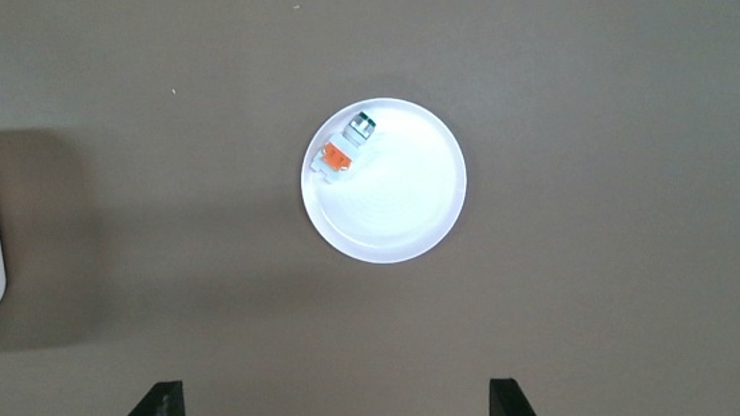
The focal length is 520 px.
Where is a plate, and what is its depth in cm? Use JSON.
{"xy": [396, 202], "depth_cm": 59.6}
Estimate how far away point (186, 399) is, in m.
0.621
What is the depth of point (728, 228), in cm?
60.7
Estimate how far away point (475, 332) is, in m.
0.617
